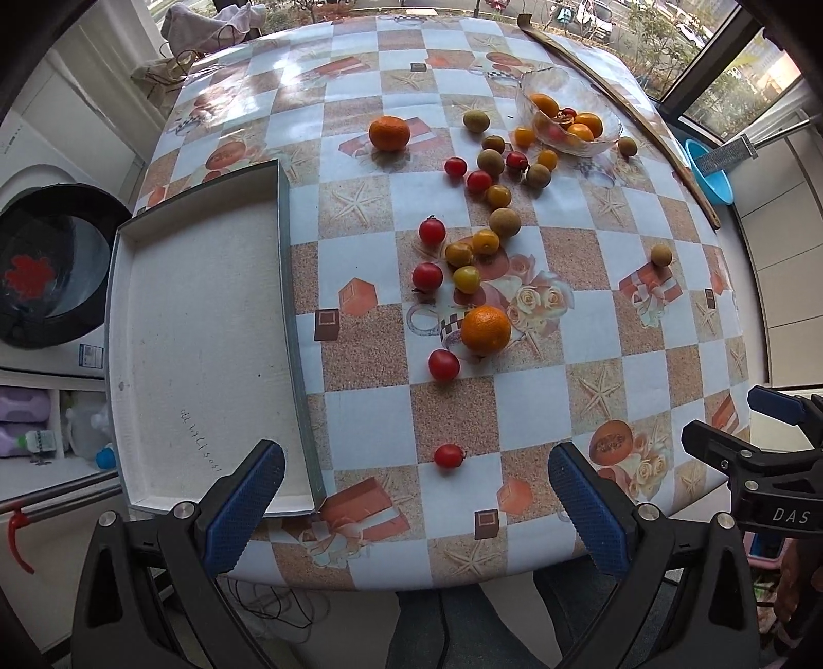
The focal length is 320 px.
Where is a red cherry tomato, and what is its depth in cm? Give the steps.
Pixel: (444, 365)
Edges: (444, 349), (444, 381)
Size in pixels = 381 - 349 = 32 px
Real size ≈ 2.3 cm
Depth = focal length · real size / size in pixels = 320 · 2.3 / 32 = 23.0 cm
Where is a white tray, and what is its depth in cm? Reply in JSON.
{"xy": [204, 377], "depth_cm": 22.9}
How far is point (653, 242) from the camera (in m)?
0.268
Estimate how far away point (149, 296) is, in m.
0.236
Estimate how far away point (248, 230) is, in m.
0.248
